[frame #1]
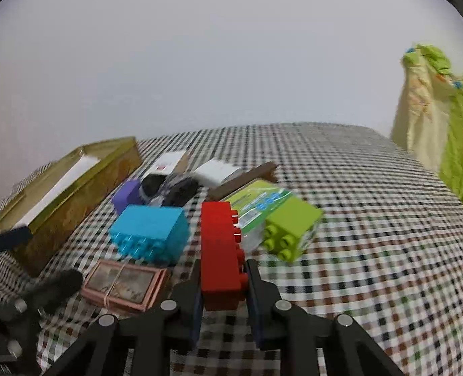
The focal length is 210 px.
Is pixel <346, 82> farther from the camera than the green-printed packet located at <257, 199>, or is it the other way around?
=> Pixel <346, 82>.
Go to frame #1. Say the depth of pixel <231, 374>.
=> 7.0 cm.
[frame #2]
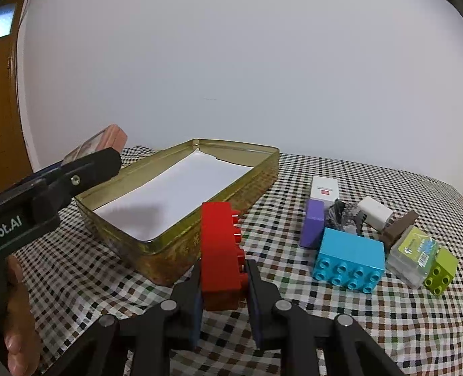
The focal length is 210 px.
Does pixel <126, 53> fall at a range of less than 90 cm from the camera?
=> Yes.
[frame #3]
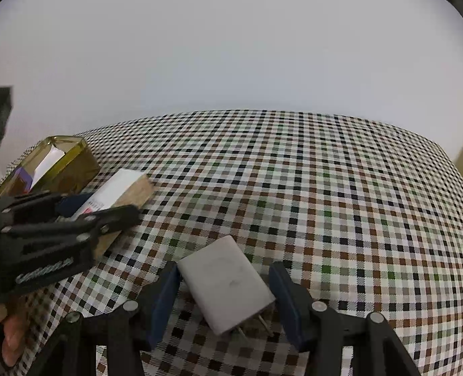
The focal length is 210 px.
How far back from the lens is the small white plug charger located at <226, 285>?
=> 9.5 cm.
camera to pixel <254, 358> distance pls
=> 8.6 cm.
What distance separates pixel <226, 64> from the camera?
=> 26.8 cm.
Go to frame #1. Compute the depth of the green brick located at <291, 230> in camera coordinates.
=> 12.7 cm.
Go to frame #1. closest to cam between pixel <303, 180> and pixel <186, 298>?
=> Pixel <186, 298>.
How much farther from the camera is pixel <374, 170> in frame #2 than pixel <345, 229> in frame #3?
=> 21.5 cm.
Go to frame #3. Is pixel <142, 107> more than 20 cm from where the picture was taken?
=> Yes.
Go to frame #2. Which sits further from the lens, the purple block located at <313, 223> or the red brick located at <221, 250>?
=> The purple block.
